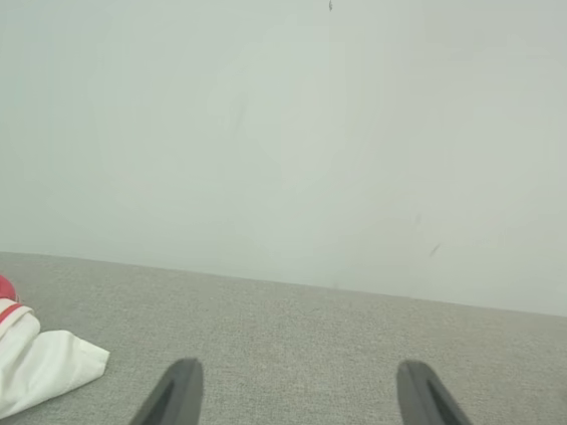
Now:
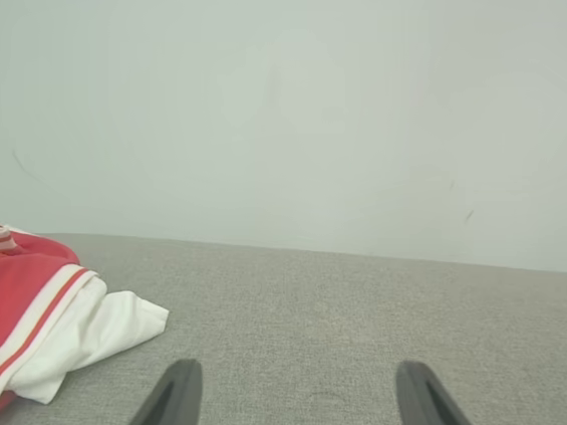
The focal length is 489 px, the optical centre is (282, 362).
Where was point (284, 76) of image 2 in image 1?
[251, 102]
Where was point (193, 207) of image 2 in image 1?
[153, 229]
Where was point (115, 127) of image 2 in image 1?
[74, 143]
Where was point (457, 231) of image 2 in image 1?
[421, 265]
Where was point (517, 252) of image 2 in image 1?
[480, 288]
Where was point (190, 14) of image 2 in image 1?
[155, 33]
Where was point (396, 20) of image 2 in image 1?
[366, 53]
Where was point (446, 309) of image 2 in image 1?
[406, 355]
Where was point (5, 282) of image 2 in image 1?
out of view
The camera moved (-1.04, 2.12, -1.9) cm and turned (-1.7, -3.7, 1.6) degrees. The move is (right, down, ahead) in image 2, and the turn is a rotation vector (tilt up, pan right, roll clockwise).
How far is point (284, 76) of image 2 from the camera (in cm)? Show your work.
Same point in image 1: (251, 102)
Lens distortion: small
Corrected for the turn = (251, 102) rotated by (1.7, 3.7, -1.6) degrees = (275, 84)
Shift in x = 275 − 284 = -9 px, too small to triangulate
Depth ≈ 55.7 cm
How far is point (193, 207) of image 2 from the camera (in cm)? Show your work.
Same point in image 1: (153, 229)
Lens distortion: small
Corrected for the turn = (153, 229) rotated by (1.7, 3.7, -1.6) degrees = (182, 219)
Shift in y = 219 − 207 = 12 px
Pixels from centre = 219 − 362 = -143 px
Depth = (focal length × move down − pixels from centre × move ahead) / shift = (489 × 2.12 − (-143) × (-1.9)) / 12 = (1036.68 − 271.7) / 12 = 764.98 / 12 = 63.7 cm
